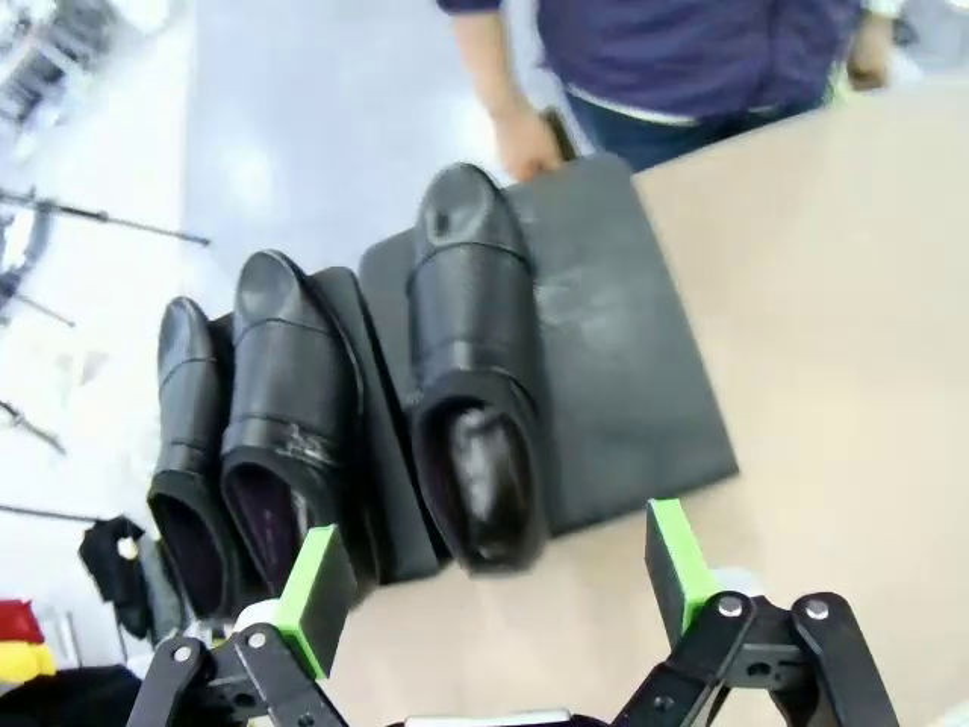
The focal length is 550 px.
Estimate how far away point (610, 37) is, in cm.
42.6
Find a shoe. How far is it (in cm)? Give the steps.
Position in the image: (476, 344)
Edges: (414, 370), (541, 365)
Apparent span = sqrt((541 - 414)^2 + (370 - 365)^2) = 127 px
True span: about 7.5 cm
Distance from the camera = focal length * true span / apparent span = 550 * 7.5 / 127 = 32.5 cm
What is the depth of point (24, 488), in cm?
205.4
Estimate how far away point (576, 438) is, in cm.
37.1
